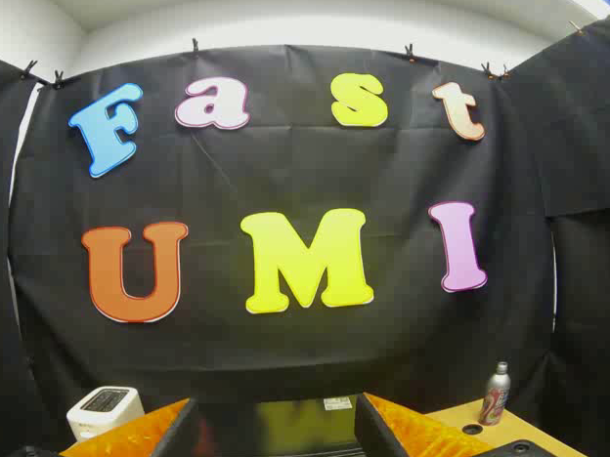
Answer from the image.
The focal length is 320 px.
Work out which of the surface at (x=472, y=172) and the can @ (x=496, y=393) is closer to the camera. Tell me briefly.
Looks like the can @ (x=496, y=393).
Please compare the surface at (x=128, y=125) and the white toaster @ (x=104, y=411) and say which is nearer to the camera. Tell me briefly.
The white toaster @ (x=104, y=411) is closer.
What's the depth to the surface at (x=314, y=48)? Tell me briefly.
The surface at (x=314, y=48) sits about 0.934 metres away.
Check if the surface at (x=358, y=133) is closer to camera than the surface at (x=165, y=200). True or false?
false
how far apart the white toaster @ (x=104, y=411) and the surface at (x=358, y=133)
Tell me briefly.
Straight line: 0.997 metres.
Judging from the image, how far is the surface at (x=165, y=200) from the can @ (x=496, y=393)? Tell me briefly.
Around 0.942 metres, point to point.
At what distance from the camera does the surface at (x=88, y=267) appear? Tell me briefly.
Depth: 0.669 metres.
